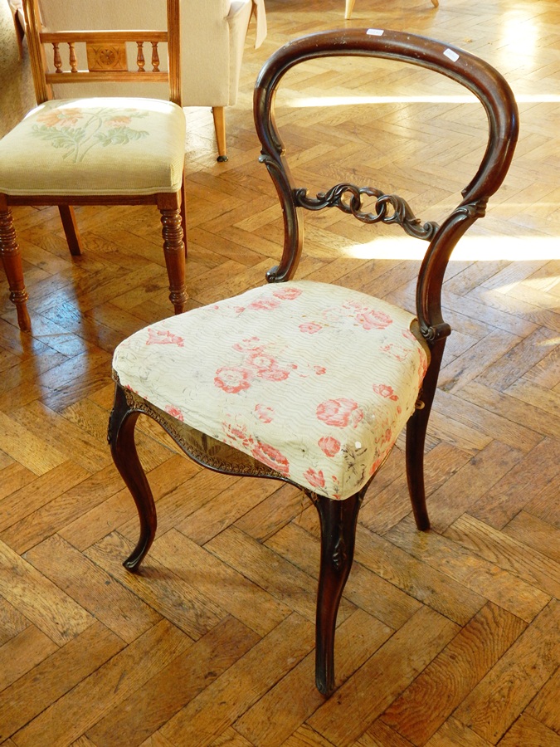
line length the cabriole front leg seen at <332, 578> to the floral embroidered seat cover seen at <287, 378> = 0.29m
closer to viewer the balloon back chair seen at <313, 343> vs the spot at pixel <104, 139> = The balloon back chair seen at <313, 343>
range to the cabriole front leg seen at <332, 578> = 1.80m
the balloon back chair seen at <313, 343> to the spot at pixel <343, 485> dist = 0.25m
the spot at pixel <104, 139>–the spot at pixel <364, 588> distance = 1.08m
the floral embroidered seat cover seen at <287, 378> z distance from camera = 1.80m
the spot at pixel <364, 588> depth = 2.09m
